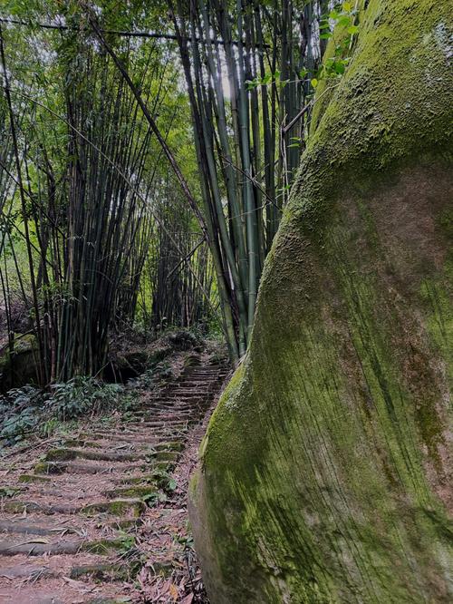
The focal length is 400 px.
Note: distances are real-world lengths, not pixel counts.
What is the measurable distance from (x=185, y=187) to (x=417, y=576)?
8.48 ft

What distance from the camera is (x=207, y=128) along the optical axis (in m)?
2.69

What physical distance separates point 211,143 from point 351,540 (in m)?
2.43

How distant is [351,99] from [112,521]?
216 centimetres

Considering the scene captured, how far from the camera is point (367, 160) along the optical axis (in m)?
0.76

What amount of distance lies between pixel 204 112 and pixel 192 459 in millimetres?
2372

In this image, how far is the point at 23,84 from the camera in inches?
174

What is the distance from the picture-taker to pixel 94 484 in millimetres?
2506

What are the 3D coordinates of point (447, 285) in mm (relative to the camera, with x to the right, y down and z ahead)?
(398, -30, 727)

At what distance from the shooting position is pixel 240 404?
3.48 feet

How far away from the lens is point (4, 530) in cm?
208

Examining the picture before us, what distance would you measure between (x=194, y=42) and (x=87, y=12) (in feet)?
3.63

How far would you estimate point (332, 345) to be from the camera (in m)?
0.86

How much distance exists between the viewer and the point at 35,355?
5.15 meters

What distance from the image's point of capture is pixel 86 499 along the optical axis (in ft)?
7.64

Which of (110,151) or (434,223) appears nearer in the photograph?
(434,223)

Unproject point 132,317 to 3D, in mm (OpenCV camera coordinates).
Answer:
(-1802, 305, 7750)

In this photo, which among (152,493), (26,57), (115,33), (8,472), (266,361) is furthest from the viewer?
(26,57)

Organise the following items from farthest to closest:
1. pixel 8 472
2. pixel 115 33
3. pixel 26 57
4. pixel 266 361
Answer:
pixel 26 57 → pixel 115 33 → pixel 8 472 → pixel 266 361

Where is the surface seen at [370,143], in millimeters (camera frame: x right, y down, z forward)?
(269, -296, 754)

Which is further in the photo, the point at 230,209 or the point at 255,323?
the point at 230,209

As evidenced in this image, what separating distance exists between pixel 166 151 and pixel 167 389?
3178 mm

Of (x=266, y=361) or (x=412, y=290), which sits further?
(x=266, y=361)
